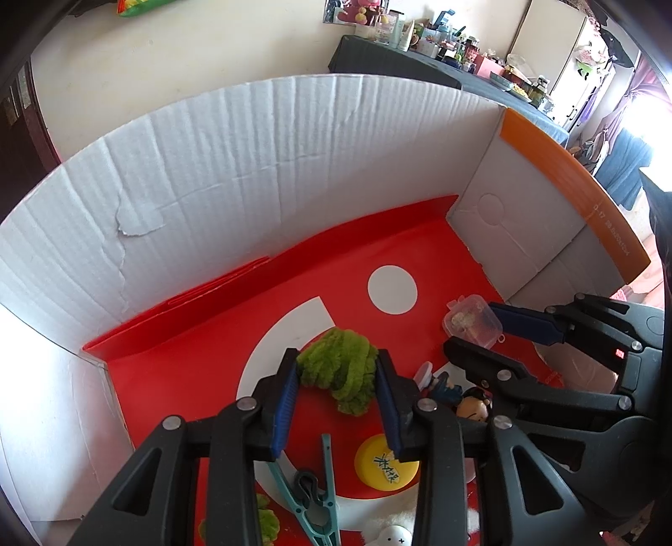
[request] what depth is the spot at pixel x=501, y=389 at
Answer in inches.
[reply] 3.4
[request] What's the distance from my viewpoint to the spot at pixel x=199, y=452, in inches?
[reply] 2.5
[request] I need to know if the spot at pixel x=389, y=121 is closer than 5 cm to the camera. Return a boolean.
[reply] false
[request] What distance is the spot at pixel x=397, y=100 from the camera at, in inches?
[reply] 3.4
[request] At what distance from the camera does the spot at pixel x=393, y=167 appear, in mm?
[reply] 118
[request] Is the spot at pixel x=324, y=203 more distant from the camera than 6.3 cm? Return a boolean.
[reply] true
